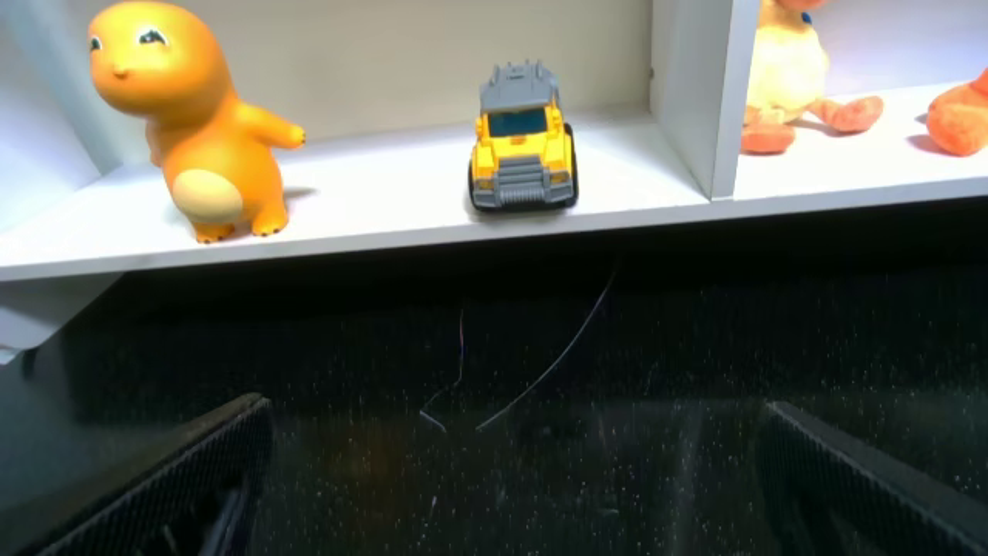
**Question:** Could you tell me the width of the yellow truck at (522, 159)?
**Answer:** Close to 55 millimeters.

